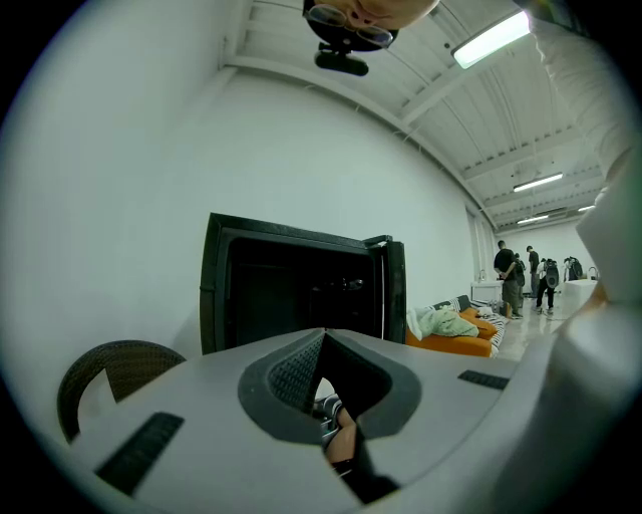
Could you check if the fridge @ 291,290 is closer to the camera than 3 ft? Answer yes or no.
yes

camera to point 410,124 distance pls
4.4 ft

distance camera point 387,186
4.1 ft

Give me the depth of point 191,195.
2.0 ft

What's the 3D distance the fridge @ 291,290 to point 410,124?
7.3 ft

